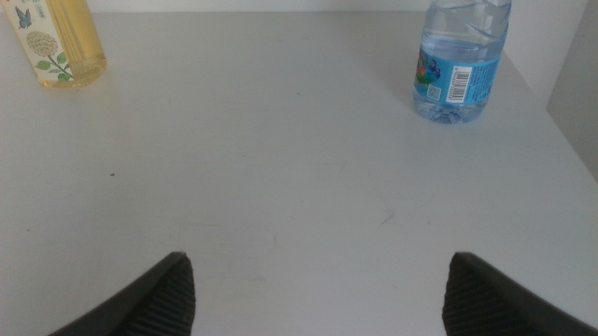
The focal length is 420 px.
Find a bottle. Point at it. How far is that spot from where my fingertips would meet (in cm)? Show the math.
Where the fingertips would meet: at (322, 279), depth ≈ 11.9 cm
Bottle: at (463, 35), depth ≈ 32.1 cm
Forward = object depth − fingertip depth = 32.1 − 11.9 = 20.2 cm
Right of the fingertips ≈ 11.8 cm
Down from the fingertips ≈ -13.1 cm
Total distance = √(forward² + right² + down²) = √(20.2² + 11.8² + (-13.1)²) = 26.8 cm
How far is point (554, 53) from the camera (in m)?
0.602
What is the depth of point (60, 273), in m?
0.263
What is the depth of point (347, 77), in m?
0.444
